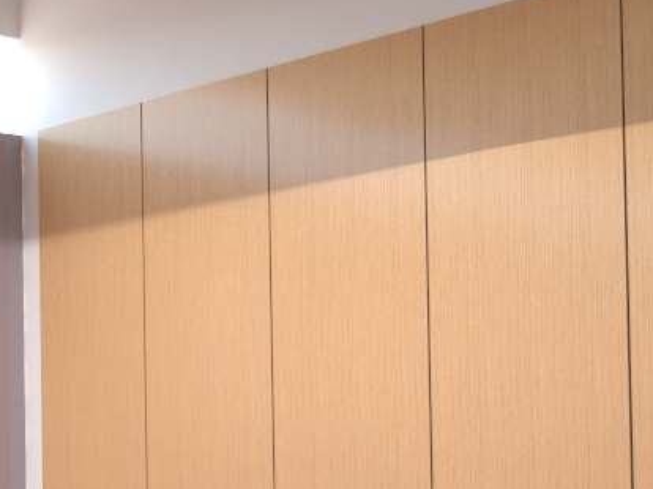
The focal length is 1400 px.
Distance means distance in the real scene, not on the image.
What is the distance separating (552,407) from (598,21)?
167cm

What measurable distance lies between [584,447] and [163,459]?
2.87 metres

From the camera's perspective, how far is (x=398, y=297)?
685cm

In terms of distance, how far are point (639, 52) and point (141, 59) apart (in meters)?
3.40

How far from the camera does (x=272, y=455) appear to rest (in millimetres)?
7383

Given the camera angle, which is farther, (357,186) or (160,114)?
(160,114)

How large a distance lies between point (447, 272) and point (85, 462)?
3047mm

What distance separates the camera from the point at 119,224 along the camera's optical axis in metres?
8.44

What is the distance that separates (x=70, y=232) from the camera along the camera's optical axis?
28.8 feet

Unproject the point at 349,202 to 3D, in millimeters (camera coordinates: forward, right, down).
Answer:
(7117, 113, -207)

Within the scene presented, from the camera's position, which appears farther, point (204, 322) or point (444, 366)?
point (204, 322)

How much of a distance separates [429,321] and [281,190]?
1.25 m

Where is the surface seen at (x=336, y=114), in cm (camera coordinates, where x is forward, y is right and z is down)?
(722, 5, -66)

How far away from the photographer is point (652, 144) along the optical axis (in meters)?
5.94

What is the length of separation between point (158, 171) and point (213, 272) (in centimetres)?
79

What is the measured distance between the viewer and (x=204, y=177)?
7914 millimetres

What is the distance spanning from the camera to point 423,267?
22.1ft

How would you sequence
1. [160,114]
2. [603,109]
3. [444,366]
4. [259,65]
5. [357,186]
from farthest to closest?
[160,114] > [259,65] > [357,186] > [444,366] > [603,109]

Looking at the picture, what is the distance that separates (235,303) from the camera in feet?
25.1

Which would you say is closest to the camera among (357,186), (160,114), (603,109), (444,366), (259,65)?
(603,109)

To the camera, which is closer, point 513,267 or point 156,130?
point 513,267

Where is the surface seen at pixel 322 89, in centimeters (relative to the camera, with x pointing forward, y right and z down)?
(730, -2, -79)

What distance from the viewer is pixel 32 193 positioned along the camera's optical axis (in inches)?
359
